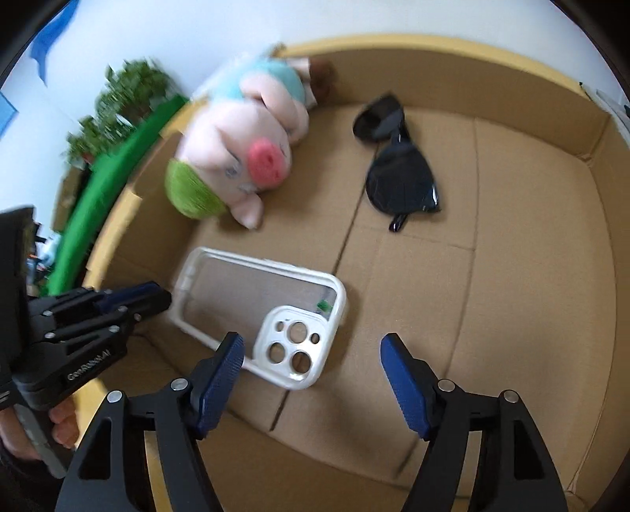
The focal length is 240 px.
Which of point x=250, y=297 and point x=449, y=328 is at the greater distance from the camera?
point x=250, y=297
How far away does point x=105, y=316 sit from the point where this was shot in cm?
about 10.6 centimeters
quick check: point x=331, y=370 or point x=293, y=228 closer to cam?
point x=331, y=370
Say which is nearer to the lens: point x=228, y=115 or point x=310, y=95.
point x=228, y=115
How far is point x=331, y=370 to point x=310, y=95 in cm?
about 26.0 centimeters
